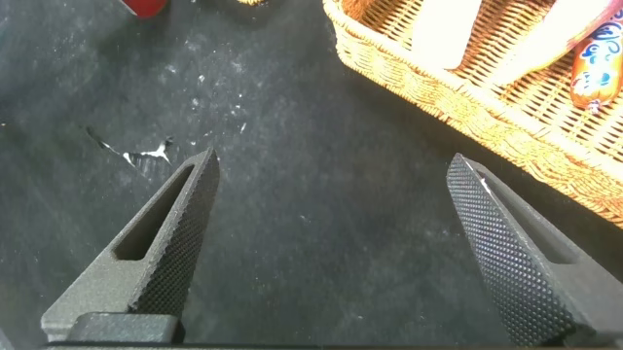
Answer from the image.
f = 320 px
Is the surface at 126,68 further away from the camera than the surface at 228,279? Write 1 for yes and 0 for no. 1
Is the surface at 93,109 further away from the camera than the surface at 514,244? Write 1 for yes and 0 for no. 1
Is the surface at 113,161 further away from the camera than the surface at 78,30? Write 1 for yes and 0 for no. 0
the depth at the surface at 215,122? The surface at 215,122 sits about 33.0 cm away.
